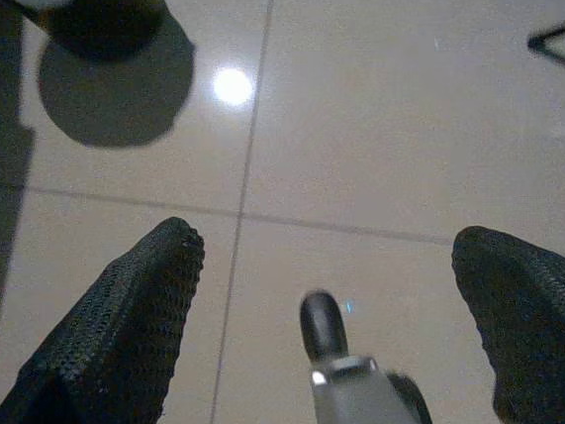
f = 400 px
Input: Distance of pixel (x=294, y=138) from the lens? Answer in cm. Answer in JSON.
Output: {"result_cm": 69.2}
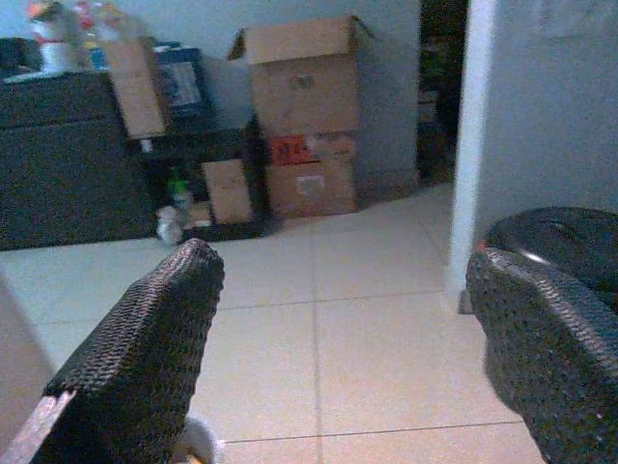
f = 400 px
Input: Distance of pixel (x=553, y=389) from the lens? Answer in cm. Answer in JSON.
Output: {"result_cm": 6.9}
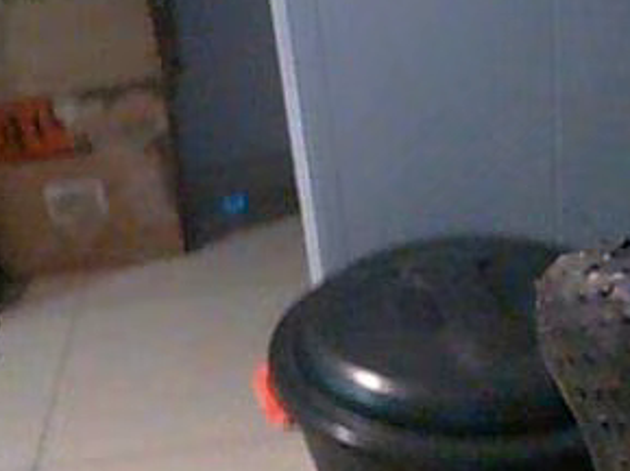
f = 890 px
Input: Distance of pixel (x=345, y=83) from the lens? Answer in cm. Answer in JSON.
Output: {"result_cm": 103.7}
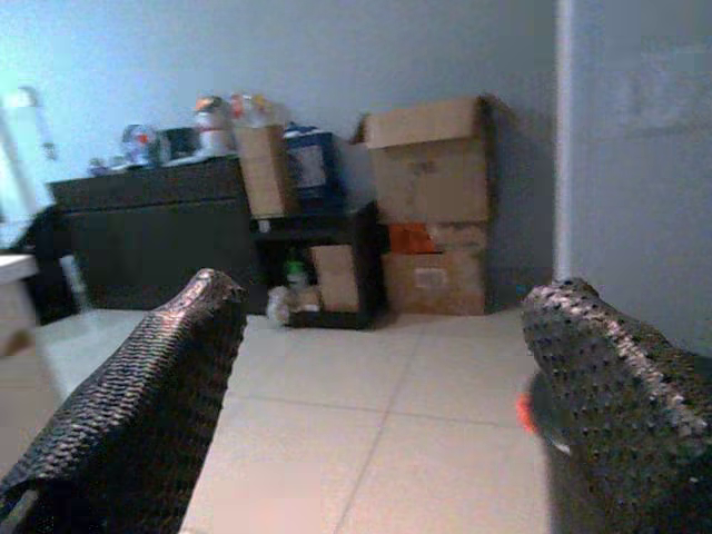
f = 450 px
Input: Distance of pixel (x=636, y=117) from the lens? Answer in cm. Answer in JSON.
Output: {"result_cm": 83.5}
